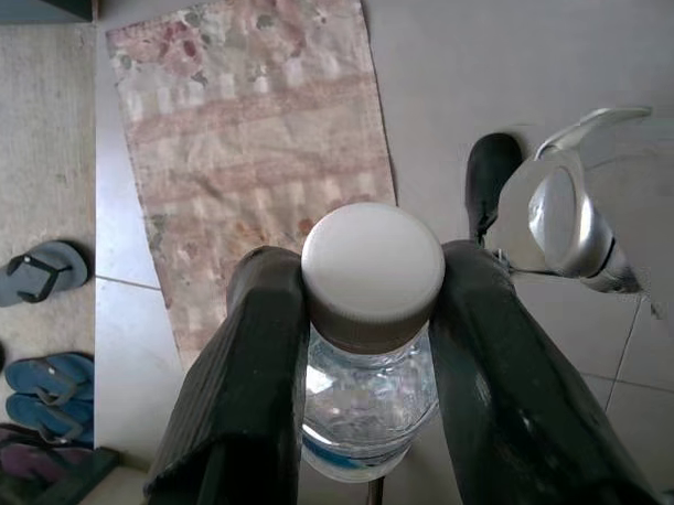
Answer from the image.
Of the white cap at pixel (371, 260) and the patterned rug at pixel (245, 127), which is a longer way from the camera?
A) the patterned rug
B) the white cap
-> A
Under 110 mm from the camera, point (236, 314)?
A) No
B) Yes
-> B
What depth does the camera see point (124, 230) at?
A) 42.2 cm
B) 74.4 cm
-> B
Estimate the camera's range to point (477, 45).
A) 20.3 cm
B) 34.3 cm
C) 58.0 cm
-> C
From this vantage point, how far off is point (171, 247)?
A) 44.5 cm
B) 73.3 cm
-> B
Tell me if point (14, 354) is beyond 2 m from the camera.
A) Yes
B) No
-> B
